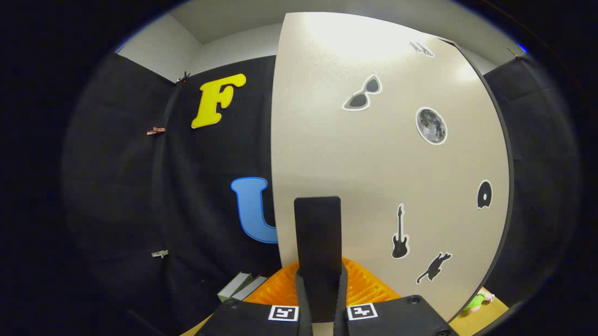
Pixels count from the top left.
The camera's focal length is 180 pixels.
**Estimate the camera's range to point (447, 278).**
13.8 centimetres

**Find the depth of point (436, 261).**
14.7 centimetres

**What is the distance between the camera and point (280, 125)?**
17.3 centimetres

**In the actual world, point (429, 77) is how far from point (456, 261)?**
30.0 centimetres

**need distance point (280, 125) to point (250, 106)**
71.2 centimetres

